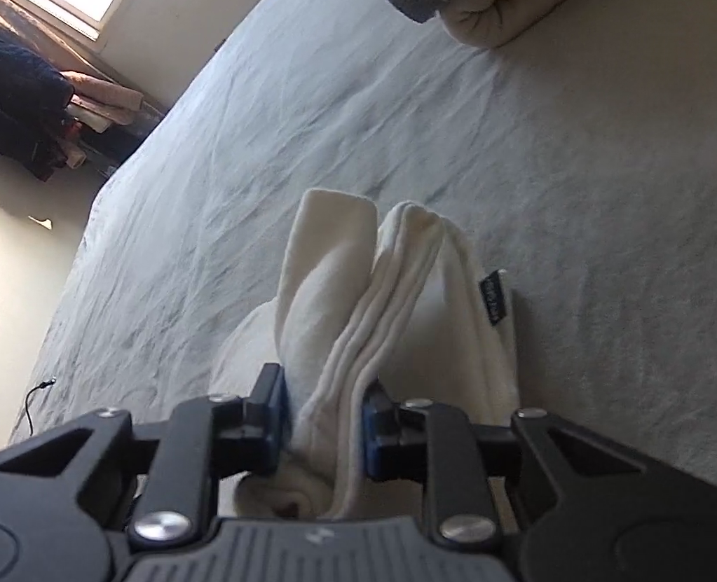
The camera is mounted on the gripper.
* **less depth (the surface at (603, 179) vs the white garment at (383, 291)):** the white garment at (383, 291)
* **further back: the dark jacket at (4, 95) or the surface at (155, 319):** the dark jacket at (4, 95)
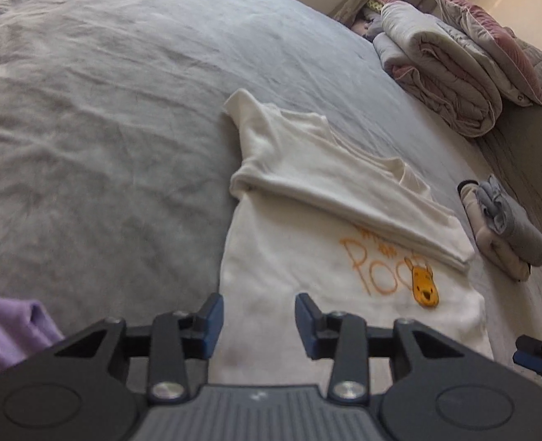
* **less depth (the white T-shirt at (303, 266) vs the rolled duvet at (440, 67)):** the white T-shirt
* **further back: the surface at (494, 104) or the surface at (426, 392):** the surface at (494, 104)
